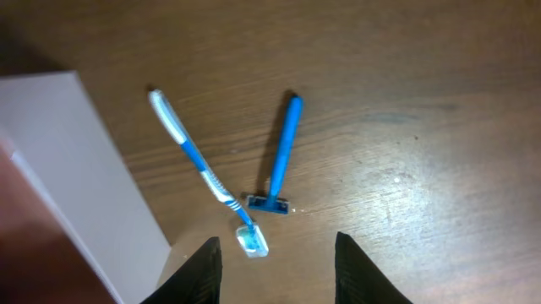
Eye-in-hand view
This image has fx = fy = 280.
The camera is 24.3 cm above the tabletop.
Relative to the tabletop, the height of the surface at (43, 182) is 8.6 cm.
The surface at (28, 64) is 0.0 cm above the tabletop.
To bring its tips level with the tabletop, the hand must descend 16.5 cm.
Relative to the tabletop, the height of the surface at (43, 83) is 3.9 cm.
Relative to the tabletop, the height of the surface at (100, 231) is 6.8 cm.
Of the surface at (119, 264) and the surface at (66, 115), the surface at (119, 264) is higher.
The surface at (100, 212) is 5.8 cm above the tabletop.
